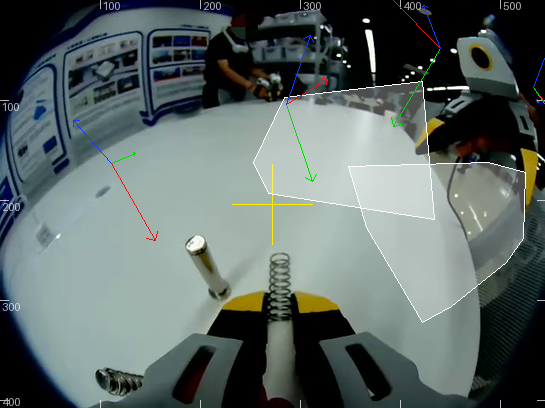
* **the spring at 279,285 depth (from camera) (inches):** 5.0
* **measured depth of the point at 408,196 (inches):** 8.9
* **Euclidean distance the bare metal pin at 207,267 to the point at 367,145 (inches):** 18.0
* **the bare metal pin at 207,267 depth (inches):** 3.6
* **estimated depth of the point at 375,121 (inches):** 31.6
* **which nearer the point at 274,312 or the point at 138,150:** point at 274,312
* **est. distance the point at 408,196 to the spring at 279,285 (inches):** 9.4
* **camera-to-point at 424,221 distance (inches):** 7.1
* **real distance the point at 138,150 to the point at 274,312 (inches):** 22.2
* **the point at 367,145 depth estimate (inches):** 15.8
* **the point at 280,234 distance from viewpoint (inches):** 6.7
